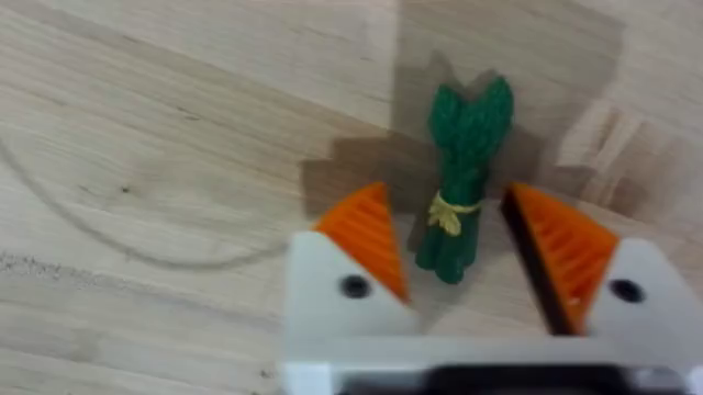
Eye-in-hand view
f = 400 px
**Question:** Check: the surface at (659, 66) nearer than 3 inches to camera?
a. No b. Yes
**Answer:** a

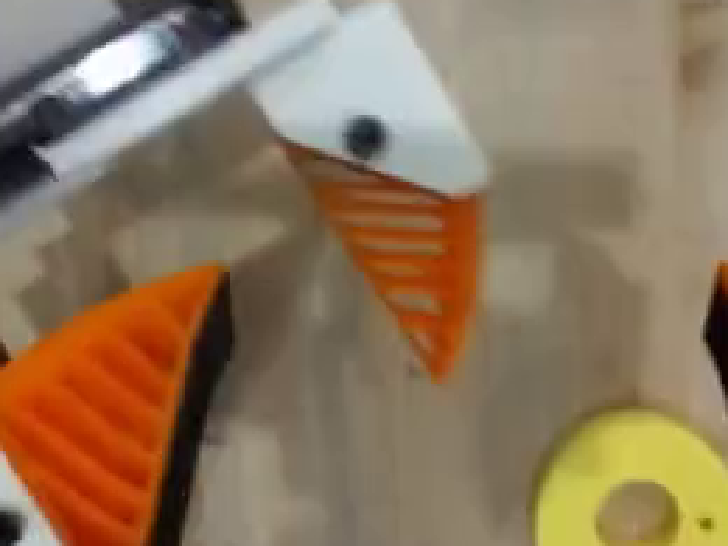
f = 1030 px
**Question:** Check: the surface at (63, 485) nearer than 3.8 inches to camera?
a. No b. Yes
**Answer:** a

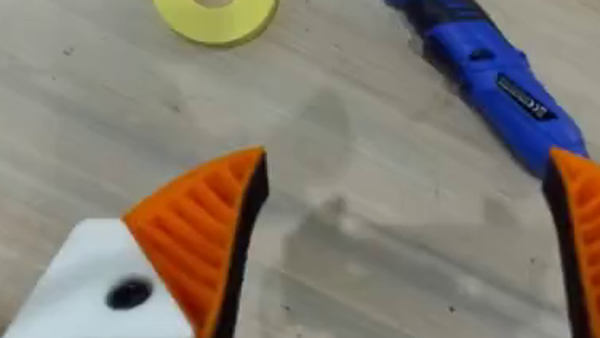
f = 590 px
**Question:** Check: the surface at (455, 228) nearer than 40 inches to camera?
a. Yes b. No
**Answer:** a

